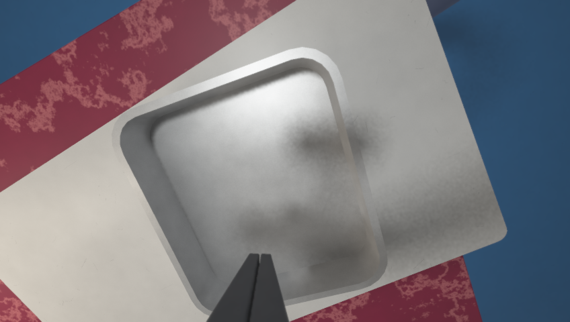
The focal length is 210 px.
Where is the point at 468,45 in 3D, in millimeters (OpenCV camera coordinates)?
(703, -441, 822)

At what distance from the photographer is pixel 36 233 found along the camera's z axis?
236 millimetres

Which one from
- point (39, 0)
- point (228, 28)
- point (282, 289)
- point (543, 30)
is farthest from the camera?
point (39, 0)

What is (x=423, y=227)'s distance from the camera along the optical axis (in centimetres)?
21.2

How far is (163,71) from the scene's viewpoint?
0.19 metres

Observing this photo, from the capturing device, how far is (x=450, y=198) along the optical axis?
0.20 metres

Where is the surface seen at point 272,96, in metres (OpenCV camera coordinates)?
(-0.011, -0.056, 0.186)

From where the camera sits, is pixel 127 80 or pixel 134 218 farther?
pixel 134 218

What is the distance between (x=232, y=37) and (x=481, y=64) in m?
1.07

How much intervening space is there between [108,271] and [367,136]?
1.036 ft

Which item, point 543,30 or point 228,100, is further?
point 543,30

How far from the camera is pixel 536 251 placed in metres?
1.02

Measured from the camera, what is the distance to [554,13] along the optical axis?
78.3 cm

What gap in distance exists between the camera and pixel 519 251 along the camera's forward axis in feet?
3.35

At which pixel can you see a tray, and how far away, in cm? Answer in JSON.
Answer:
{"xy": [257, 179], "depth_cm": 20.5}

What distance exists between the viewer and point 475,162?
0.19 m

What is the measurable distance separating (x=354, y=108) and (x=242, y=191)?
0.424ft

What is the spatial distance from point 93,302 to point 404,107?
40.3cm
